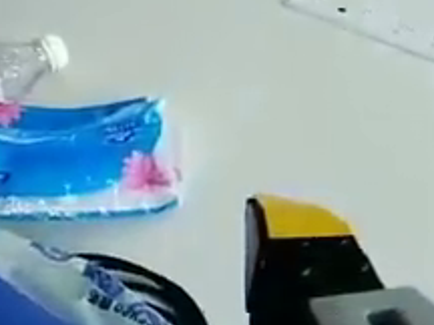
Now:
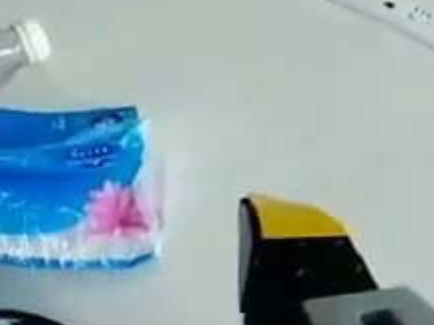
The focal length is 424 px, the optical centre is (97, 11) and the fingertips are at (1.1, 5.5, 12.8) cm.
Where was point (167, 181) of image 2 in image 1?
[182, 147]
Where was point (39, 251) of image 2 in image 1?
[84, 207]
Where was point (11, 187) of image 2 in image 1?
[58, 160]
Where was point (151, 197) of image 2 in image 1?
[170, 159]
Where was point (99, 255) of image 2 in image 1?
[133, 206]
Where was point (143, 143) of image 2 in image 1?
[161, 119]
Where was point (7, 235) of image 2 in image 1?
[57, 197]
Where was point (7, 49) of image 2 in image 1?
[31, 59]
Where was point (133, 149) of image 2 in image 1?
[154, 124]
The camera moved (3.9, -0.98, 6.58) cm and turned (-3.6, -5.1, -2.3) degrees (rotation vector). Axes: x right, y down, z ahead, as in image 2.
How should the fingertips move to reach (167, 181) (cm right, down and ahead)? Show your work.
Same point in image 1: (182, 147)
Lens distortion: significant, but it mostly cancels in the depth
With the camera's turn undone = (182, 147) rotated by (3.6, 5.1, 2.3) degrees = (215, 125)
Shift in y = 125 - 181 = -56 px
Pixels from centre = 125 - 11 = 114 px
Depth = (focal length · move down - pixels from centre · move ahead) / shift = (424 · (-0.98) - 114 · 6.58) / (-56) = (-415.52 - 750.12) / (-56) = -1165.64 / (-56) = 20.8 cm
Right of the camera ≈ 3.7 cm
Down from the camera ≈ 9.0 cm
From the fingertips = (right, down, depth) - fingertips = (3.7, 9.0, 20.8) - (1.1, 5.5, 12.8) = (2.6, 3.5, 8.0) cm
If I closed now, would that point be between the fingertips? no
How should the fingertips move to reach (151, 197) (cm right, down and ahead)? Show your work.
Same point in image 1: (170, 159)
Lens distortion: significant, but it mostly cancels in the depth
With the camera's turn undone = (170, 159) rotated by (3.6, 5.1, 2.3) degrees = (202, 136)
Shift in y = 136 - 197 = -61 px
Pixels from centre = 136 - 11 = 125 px
Depth = (focal length · move down - pixels from centre · move ahead) / shift = (424 · (-0.98) - 125 · 6.58) / (-61) = (-415.52 - 822.5) / (-61) = -1238.02 / (-61) = 20.3 cm
Right of the camera ≈ 2.8 cm
Down from the camera ≈ 9.6 cm
From the fingertips = (right, down, depth) - fingertips = (2.8, 9.6, 20.3) - (1.1, 5.5, 12.8) = (1.7, 4.1, 7.5) cm
If I closed now, would that point be between the fingertips? no
